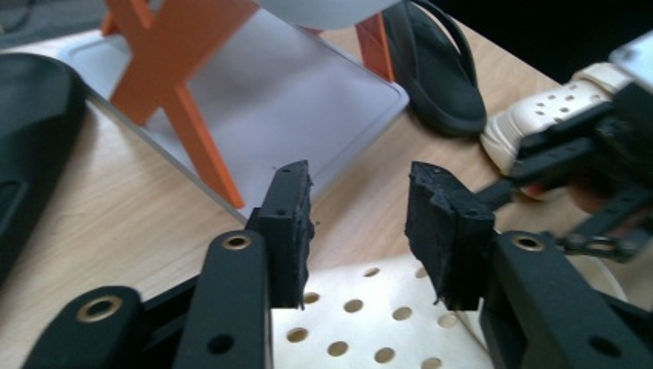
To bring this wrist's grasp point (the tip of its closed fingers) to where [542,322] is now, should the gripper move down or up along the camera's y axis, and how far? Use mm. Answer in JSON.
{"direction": "down", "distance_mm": 20}

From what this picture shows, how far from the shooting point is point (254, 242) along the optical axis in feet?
0.24

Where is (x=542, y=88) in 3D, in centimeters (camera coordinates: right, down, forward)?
(31.6, -14.1, 48.5)

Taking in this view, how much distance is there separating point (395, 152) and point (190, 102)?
0.20 m

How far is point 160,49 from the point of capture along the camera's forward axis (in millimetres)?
179

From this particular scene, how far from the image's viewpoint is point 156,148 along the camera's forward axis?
10.36 inches

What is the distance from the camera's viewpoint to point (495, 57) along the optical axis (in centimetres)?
50.8

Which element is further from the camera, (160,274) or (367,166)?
(367,166)

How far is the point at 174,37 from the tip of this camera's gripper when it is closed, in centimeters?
12.7

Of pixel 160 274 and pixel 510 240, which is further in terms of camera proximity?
pixel 160 274

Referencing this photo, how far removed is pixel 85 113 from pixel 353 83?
0.819 feet

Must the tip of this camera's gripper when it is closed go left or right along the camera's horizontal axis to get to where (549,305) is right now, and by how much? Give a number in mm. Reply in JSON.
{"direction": "right", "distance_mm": 27}

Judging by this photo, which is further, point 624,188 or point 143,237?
point 143,237

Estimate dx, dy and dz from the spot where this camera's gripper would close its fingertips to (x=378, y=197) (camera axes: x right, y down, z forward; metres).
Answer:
(0.035, 0.009, 0.180)

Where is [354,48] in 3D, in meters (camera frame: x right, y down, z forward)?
(0.036, -0.174, 0.426)

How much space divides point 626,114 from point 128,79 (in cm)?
31.0

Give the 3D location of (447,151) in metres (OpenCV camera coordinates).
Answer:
(0.126, -0.035, 0.350)

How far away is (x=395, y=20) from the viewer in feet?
1.30

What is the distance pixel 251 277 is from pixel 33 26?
1716 mm

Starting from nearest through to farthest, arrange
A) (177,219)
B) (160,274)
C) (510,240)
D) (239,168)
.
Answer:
(510,240), (160,274), (177,219), (239,168)

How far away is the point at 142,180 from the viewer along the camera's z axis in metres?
0.25

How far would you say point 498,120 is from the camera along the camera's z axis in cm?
34.7

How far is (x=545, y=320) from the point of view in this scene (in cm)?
5.1

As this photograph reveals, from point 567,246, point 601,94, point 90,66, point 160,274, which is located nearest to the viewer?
point 567,246

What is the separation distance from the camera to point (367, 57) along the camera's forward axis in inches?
14.90

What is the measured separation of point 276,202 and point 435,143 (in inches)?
11.83

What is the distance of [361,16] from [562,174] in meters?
0.19
